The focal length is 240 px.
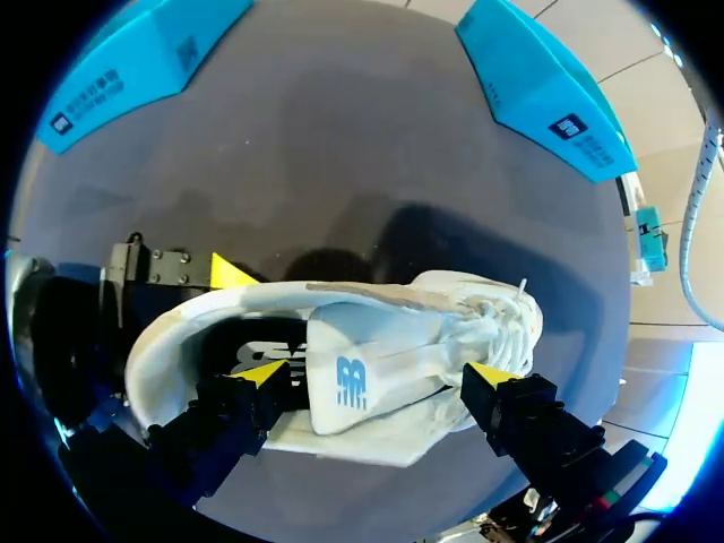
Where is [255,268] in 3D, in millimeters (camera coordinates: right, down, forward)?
(-95, -7, 167)

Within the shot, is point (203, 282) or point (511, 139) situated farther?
point (511, 139)

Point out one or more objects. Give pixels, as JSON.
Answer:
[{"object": "tongue", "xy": [341, 367]}, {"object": "laces", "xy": [492, 322]}]

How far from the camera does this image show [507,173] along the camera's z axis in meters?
0.247

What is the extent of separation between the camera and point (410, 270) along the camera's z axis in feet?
0.666

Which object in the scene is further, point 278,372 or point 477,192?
point 477,192

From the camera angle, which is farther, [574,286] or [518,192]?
[574,286]

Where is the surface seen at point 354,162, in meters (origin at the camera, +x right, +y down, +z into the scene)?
(-0.021, -0.103, 0.193)

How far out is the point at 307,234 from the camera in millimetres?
180

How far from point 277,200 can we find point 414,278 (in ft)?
0.434

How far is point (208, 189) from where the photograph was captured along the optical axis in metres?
0.156

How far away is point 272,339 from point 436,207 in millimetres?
178

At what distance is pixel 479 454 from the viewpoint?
0.737 feet

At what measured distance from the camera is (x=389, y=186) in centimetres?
20.1

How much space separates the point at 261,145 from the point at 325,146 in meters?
0.058

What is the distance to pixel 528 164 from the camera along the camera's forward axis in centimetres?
26.4

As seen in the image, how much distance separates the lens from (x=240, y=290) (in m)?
0.085

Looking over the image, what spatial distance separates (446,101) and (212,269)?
30.4 cm
